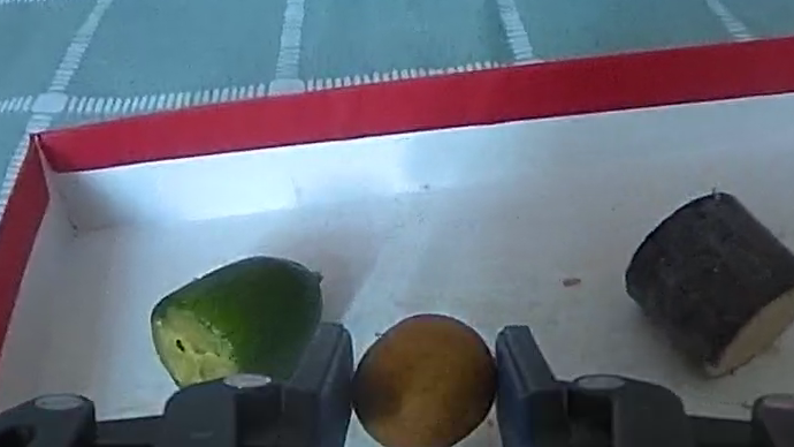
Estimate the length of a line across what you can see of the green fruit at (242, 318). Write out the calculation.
True span ≈ 3.8 cm
Edge pixels: (151, 325), (320, 313)
Span in pixels = √((320 - 151)² + (325 - 313)²) = 169 px
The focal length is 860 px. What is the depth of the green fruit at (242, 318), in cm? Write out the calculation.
Depth = focal length · true span / span in pixels = 860 · 3.8 / 169 = 19.3 cm
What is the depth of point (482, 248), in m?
0.226
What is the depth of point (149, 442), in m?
0.092
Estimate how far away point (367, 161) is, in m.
0.241
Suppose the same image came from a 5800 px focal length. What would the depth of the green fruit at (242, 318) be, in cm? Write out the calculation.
Depth = focal length · true span / span in pixels = 5800 · 3.8 / 169 = 130.4 cm
